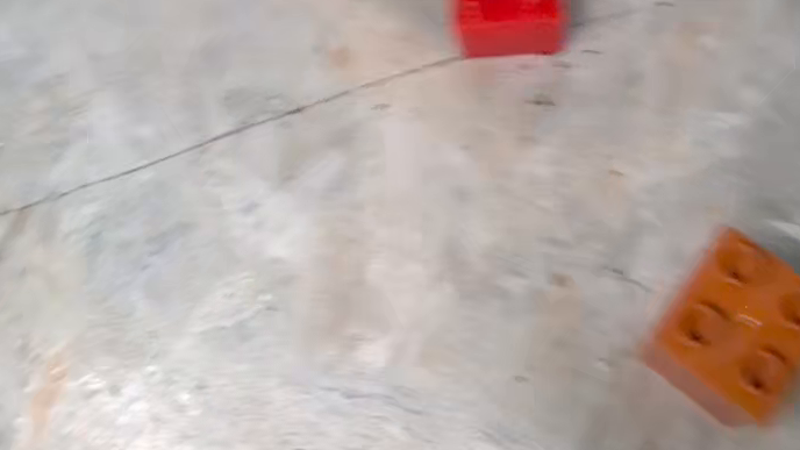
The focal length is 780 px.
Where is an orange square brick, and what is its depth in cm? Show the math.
Position in the image: (748, 320)
Endpoints: (695, 401), (786, 266)
Size in pixels = √((786 - 695)² + (401 - 266)²) = 163 px
True size ≈ 3.6 cm
Distance from the camera = focal length × true size / size in pixels = 780 × 3.6 / 163 = 17.2 cm
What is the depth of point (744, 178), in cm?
22.6
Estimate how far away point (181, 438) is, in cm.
21.5
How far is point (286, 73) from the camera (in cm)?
23.8
